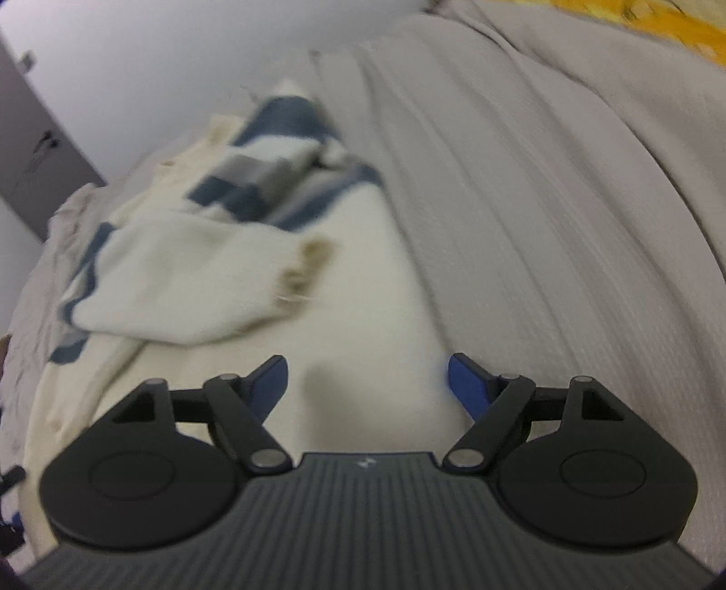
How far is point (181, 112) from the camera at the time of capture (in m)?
1.03

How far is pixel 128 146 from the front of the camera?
44.54 inches

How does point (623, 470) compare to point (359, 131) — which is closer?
point (623, 470)

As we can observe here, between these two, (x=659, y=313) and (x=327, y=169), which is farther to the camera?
(x=327, y=169)

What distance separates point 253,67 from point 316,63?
70.8cm

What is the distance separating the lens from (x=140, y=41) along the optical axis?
2.475 ft

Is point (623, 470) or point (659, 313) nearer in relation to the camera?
point (623, 470)

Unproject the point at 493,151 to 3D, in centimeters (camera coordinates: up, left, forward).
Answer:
(9.2, -8.5, 20.9)

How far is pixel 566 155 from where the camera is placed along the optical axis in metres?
0.18

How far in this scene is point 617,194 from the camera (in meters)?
0.15

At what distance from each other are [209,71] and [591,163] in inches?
48.15

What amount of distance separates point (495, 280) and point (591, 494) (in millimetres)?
132

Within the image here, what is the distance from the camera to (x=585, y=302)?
138 millimetres

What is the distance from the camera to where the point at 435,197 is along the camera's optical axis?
8.34 inches

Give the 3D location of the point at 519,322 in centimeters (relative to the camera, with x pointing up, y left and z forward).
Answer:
(-1.8, -7.1, 15.0)

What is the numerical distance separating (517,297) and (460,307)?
29 mm

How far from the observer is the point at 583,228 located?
154 mm

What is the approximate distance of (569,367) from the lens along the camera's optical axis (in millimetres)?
128

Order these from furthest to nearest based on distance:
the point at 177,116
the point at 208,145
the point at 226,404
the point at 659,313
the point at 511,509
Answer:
the point at 177,116, the point at 208,145, the point at 659,313, the point at 226,404, the point at 511,509

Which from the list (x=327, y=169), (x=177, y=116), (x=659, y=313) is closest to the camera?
(x=659, y=313)

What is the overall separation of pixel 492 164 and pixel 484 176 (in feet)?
0.04

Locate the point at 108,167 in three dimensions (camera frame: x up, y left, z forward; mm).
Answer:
(575, 1281, 1207)

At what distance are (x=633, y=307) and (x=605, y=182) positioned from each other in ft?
0.25
